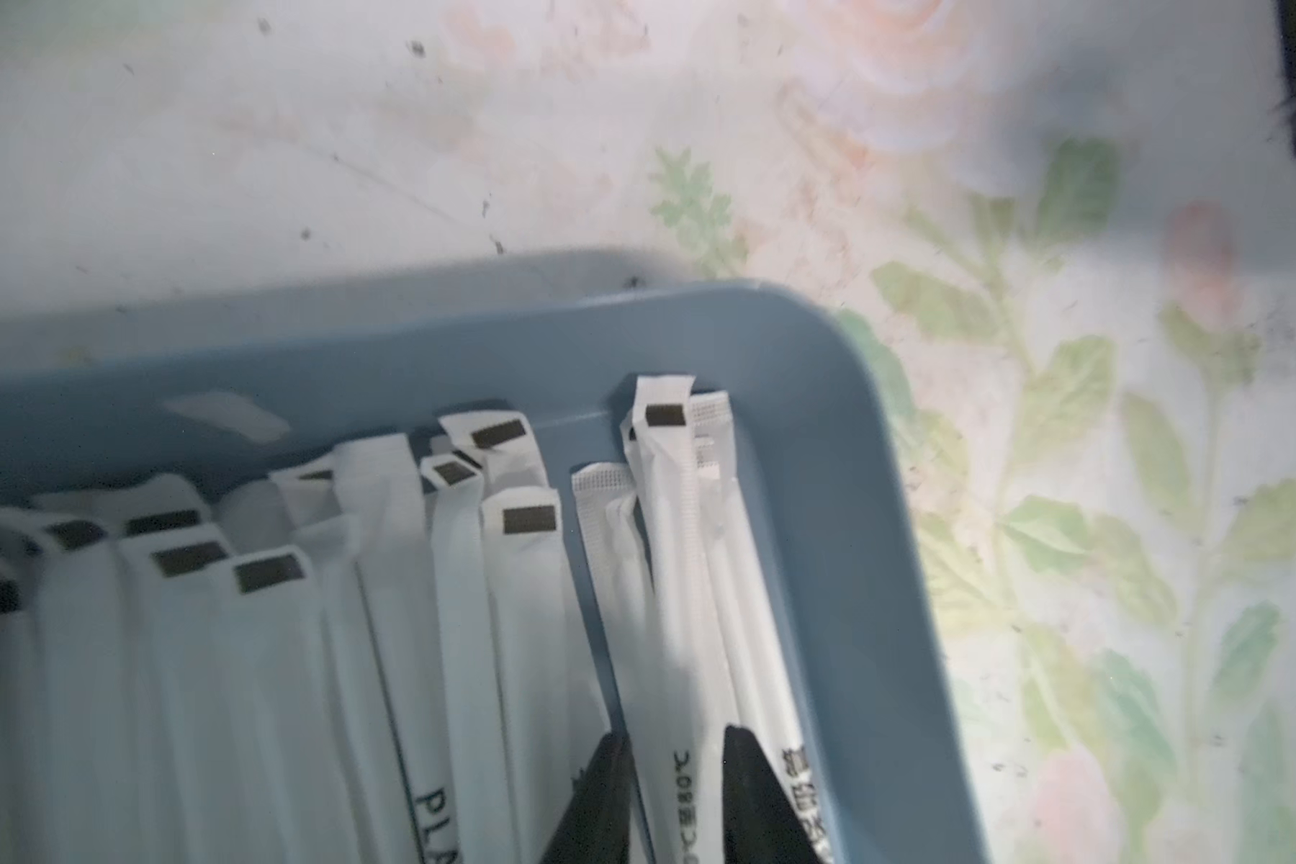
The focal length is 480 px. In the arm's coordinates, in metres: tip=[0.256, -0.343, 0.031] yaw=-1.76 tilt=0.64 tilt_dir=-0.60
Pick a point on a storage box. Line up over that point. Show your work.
Storage box: at (861, 524)
Going straight down, the gripper lands at: (669, 727)
Offset right in the image: about 0.035 m
Offset up in the image: about 0.038 m
Image right, in the arm's axes = (cos(yaw), sin(yaw)) = (cos(-1.76), sin(-1.76)) = (-0.188, -0.982)
Image up, in the arm's axes = (-sin(yaw), cos(yaw)) = (0.982, -0.188)
Move = offset right * image right + offset up * image up = 0.035 * (-0.188, -0.982) + 0.038 * (0.982, -0.188) = (0.031, -0.042) m
New position = tip + move = (0.256, -0.343) + (0.031, -0.042) = (0.287, -0.385) m
Distance to move = sqrt(0.031^2 + (-0.042)^2) = 0.052 m
Lined up to begin with (within 0.02 m)? 0.052 >= 0.02, so no
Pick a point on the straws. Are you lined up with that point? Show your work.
Straws: at (674, 598)
Going straight down, the gripper lands at: (669, 727)
Offset right in the image: about 0.002 m
Offset up in the image: about 0.024 m
Image right, in the arm's axes = (cos(yaw), sin(yaw)) = (cos(-1.76), sin(-1.76)) = (-0.188, -0.982)
Image up, in the arm's axes = (-sin(yaw), cos(yaw)) = (0.982, -0.188)
Move = offset right * image right + offset up * image up = 0.002 * (-0.188, -0.982) + 0.024 * (0.982, -0.188) = (0.023, -0.006) m
New position = tip + move = (0.256, -0.343) + (0.023, -0.006) = (0.279, -0.349) m
Distance to move = sqrt(0.023^2 + (-0.006)^2) = 0.024 m
Lined up (within 0.02 m)? 0.024 >= 0.02, so no
